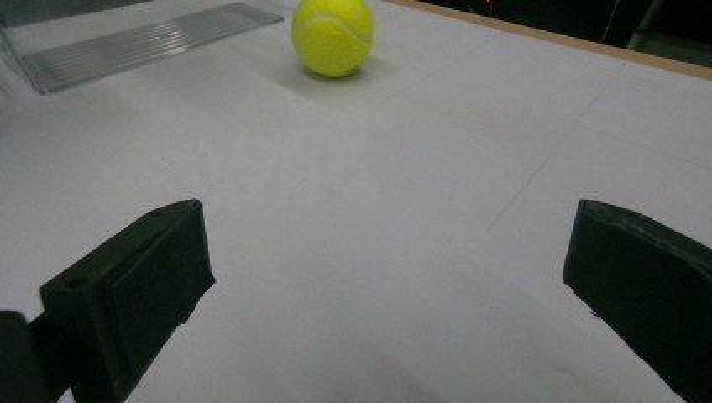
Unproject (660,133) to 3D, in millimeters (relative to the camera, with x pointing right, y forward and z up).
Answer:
(208, 247, 46)

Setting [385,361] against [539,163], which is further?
[539,163]

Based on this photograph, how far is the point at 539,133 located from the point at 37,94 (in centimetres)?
37.0

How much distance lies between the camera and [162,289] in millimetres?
70

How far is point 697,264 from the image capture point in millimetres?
63

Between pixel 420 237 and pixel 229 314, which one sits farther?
pixel 420 237

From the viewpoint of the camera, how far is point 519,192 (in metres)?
0.201

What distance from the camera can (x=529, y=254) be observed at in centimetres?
16.9

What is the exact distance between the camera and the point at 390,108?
0.268 m

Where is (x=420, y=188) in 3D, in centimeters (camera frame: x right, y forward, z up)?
(3.6, 20.2, 0.7)

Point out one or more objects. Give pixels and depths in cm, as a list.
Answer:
- ball (333, 36): 26.5 cm

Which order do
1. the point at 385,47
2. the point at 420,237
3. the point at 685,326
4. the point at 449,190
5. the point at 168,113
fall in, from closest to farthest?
the point at 685,326
the point at 420,237
the point at 449,190
the point at 168,113
the point at 385,47

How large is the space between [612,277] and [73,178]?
0.827 ft

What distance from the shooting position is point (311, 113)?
0.857ft

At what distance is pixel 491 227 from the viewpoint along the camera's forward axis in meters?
0.182

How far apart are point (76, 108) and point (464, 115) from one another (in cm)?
28.1

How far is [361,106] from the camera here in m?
0.269

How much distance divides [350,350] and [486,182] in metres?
0.124
